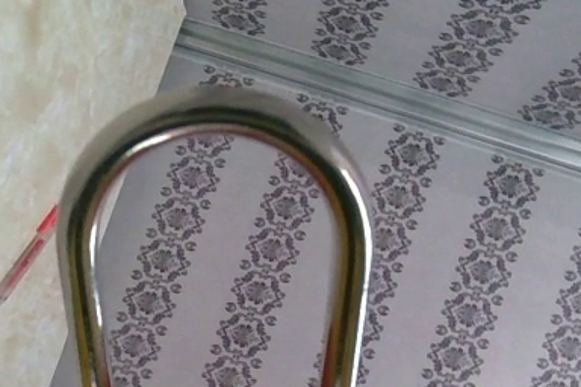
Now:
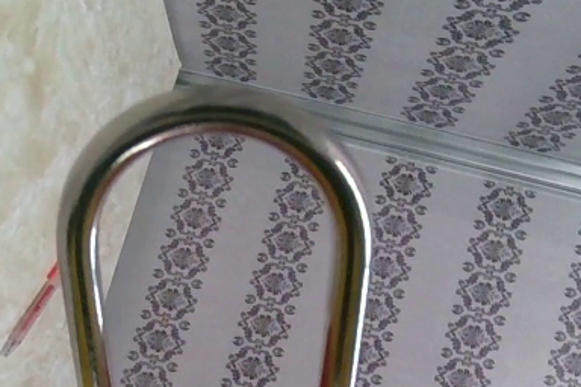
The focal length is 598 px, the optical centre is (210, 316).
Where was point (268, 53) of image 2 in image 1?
[279, 5]
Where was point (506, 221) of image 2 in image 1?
[511, 199]
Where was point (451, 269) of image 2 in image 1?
[452, 246]
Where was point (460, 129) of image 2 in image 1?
[473, 99]
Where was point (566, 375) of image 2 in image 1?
[559, 359]
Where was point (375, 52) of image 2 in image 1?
[393, 10]
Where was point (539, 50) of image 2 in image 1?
[566, 19]
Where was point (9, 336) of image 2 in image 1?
out of view
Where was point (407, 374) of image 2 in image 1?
[400, 349]
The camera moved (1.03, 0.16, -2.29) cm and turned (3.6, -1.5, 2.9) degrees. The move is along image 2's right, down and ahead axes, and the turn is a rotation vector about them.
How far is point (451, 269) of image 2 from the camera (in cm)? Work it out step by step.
Same point in image 1: (452, 246)
Lens distortion: small
Without the rotation = (452, 246) rotated by (-3.6, 1.5, -2.9) degrees = (466, 271)
Shift in x = 466 - 451 = 15 px
Pixels from centre = 466 - 210 = 256 px
Depth = (focal length × move right - pixels from centre × move ahead) / shift = (598 × 1.03 - 256 × (-2.29)) / 15 = (615.94 - (-586.24)) / 15 = 1202.18 / 15 = 80.1 cm
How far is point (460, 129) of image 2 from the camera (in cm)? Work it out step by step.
Same point in image 1: (473, 99)
Lens distortion: small
Without the rotation = (473, 99) rotated by (-3.6, 1.5, -2.9) degrees = (476, 125)
Shift in x = 476 - 460 = 16 px
Pixels from centre = 476 - 210 = 266 px
Depth = (focal length × move right - pixels from centre × move ahead) / shift = (598 × 1.03 - 266 × (-2.29)) / 16 = (615.94 - (-609.14)) / 16 = 1225.08 / 16 = 76.6 cm
